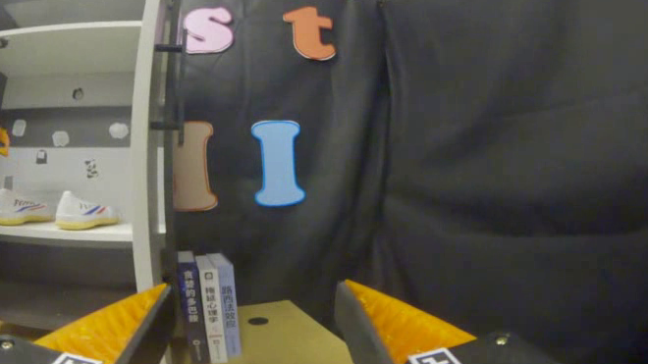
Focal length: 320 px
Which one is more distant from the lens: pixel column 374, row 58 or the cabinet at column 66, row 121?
Pixel column 374, row 58.
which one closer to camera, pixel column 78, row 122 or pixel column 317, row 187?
Pixel column 78, row 122.
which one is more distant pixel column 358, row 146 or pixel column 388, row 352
Pixel column 358, row 146.
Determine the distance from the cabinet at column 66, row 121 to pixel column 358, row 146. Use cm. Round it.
Roughly 94 cm.
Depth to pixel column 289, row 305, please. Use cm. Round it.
Roughly 101 cm.
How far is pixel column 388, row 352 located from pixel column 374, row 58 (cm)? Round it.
Roughly 123 cm.
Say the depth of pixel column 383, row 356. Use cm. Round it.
Roughly 9 cm.
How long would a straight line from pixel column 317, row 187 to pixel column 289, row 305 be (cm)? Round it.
Roughly 48 cm.
